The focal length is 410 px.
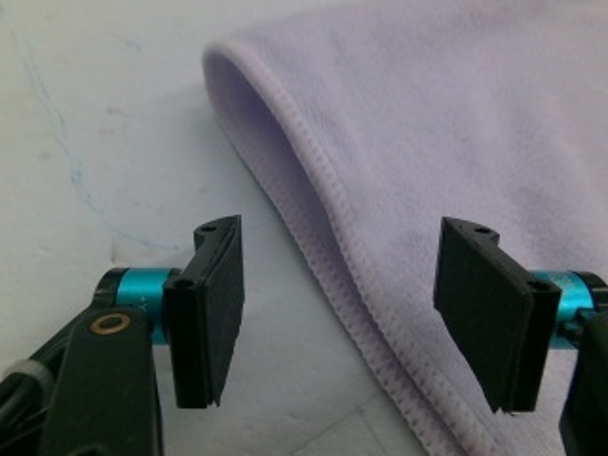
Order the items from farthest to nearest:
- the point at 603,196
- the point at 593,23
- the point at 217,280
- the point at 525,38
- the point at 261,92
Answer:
the point at 593,23, the point at 525,38, the point at 603,196, the point at 261,92, the point at 217,280

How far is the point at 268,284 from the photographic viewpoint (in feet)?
0.379

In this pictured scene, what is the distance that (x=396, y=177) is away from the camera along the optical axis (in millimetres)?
126

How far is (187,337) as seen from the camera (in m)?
0.068

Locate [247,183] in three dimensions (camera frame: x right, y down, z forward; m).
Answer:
(-0.018, -0.014, 0.131)

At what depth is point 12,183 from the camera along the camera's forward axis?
0.119 meters

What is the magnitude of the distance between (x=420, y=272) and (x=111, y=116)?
0.369ft

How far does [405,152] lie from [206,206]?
0.217 ft

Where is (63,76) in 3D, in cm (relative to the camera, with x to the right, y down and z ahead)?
(-8.4, -5.3, 14.3)

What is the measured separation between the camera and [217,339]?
0.241 ft

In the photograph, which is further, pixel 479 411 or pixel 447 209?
pixel 447 209

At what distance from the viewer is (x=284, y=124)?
0.120 metres

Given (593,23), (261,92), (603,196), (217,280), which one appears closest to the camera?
(217,280)

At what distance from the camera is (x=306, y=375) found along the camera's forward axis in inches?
4.11

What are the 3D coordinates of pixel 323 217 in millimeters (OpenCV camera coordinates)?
(6, -3, 127)

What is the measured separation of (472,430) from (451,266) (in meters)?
0.044

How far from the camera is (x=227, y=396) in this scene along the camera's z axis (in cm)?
9.9

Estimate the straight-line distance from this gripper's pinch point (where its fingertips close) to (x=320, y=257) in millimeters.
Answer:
9

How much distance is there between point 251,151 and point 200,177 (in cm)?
1.9

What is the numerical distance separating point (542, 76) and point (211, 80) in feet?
0.472

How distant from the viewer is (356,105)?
13.6 centimetres

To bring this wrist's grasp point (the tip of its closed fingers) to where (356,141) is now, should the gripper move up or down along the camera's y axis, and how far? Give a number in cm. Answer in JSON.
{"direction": "up", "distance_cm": 3.4}

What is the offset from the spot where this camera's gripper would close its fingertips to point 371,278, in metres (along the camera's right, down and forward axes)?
(0.010, 0.007, 0.003)

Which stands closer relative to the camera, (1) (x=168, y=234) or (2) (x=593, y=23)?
(1) (x=168, y=234)

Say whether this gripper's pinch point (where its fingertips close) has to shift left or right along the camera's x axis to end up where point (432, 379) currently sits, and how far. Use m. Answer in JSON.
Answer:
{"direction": "right", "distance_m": 0.025}

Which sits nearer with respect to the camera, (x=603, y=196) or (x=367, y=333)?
(x=367, y=333)

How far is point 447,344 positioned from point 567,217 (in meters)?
0.072
